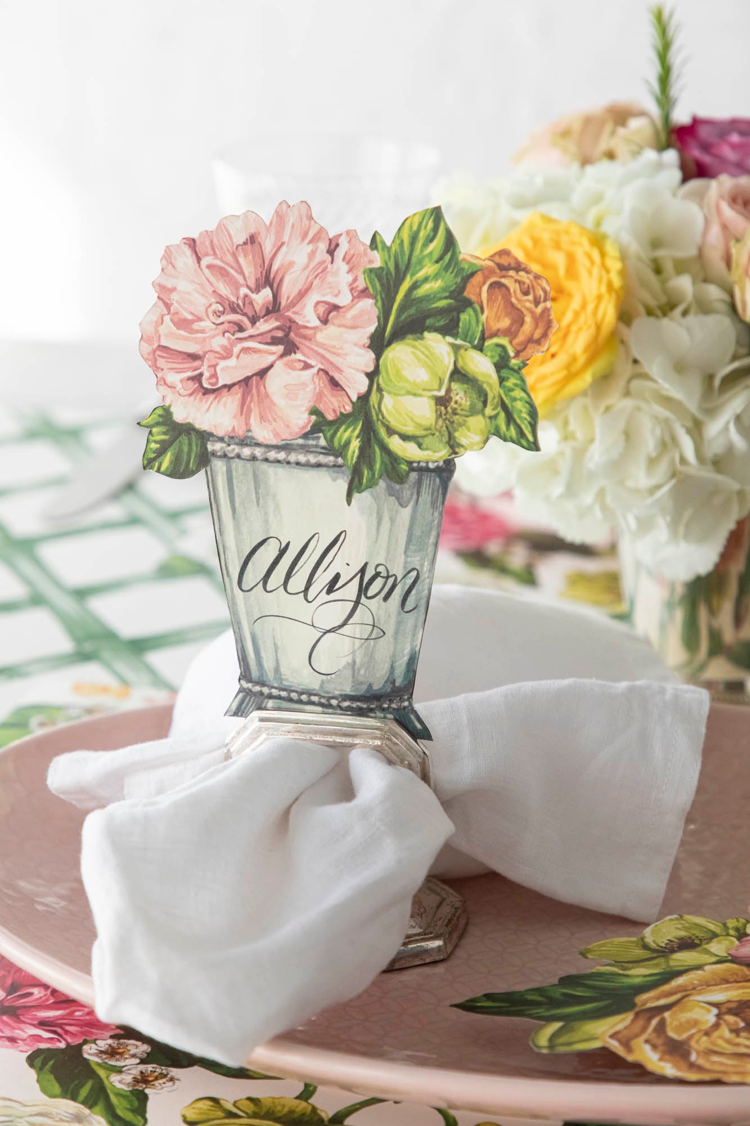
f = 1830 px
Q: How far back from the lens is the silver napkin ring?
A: ~33.9 cm
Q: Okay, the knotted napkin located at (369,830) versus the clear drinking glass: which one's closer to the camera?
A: the knotted napkin
